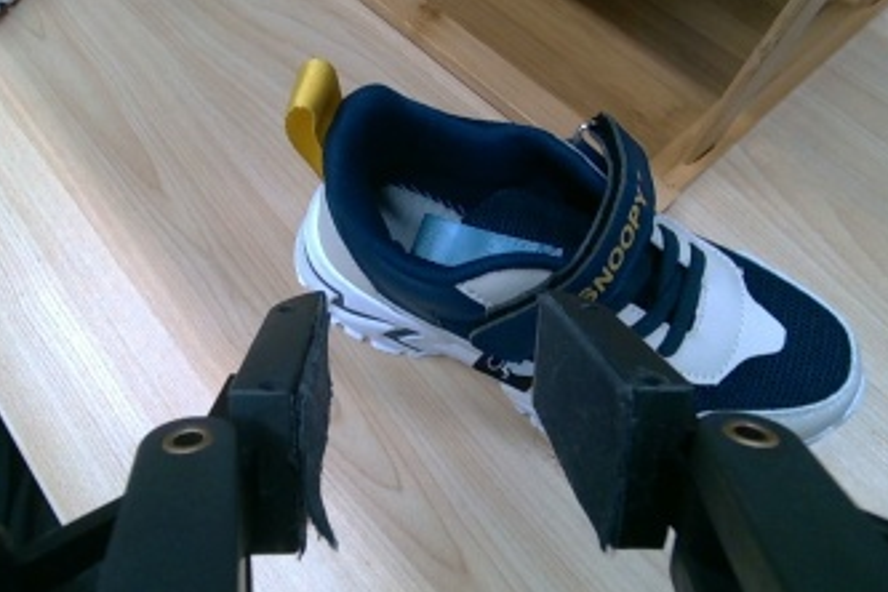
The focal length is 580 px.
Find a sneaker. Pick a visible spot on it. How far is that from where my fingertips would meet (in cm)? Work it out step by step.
Where the fingertips would meet: pixel (431, 340), depth ≈ 11.2 cm
Sneaker: pixel (476, 214), depth ≈ 21.6 cm
Forward = object depth - fingertip depth = 21.6 - 11.2 = 10.4 cm
Right of the fingertips ≈ 2.5 cm
Down from the fingertips ≈ -3.9 cm
Total distance = √(forward² + right² + down²) = √(10.4² + 2.5² + (-3.9)²) = 11.4 cm
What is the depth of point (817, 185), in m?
0.27
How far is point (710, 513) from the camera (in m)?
0.06
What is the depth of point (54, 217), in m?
0.30
